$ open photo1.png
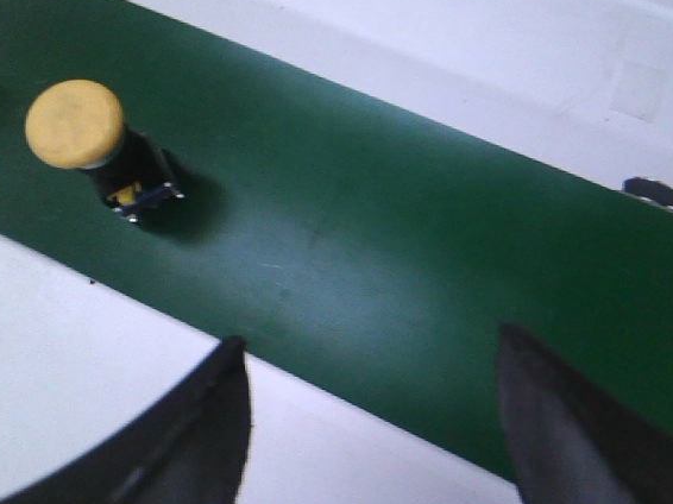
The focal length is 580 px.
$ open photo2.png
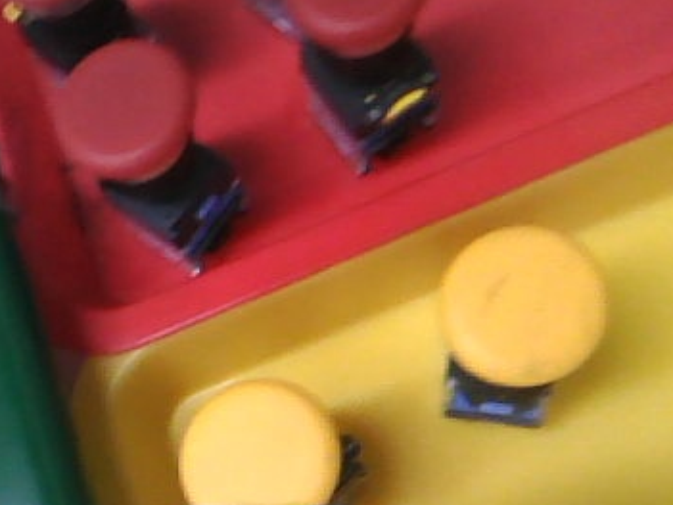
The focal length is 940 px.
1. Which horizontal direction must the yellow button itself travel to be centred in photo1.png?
right
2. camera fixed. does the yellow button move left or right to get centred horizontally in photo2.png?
left
